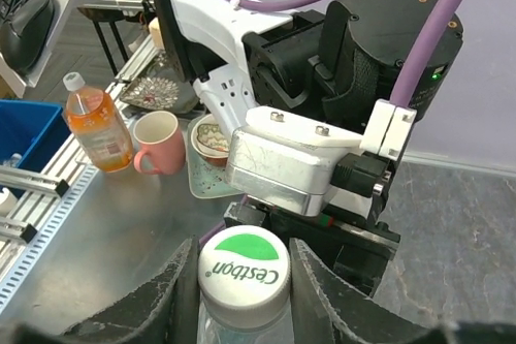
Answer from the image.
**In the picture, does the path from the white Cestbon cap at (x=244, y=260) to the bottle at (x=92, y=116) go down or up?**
Up.

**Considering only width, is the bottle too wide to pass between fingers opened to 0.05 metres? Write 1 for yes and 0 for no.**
1

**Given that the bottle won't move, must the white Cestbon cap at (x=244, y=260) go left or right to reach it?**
Left.

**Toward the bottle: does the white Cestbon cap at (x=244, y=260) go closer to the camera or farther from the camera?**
Farther.

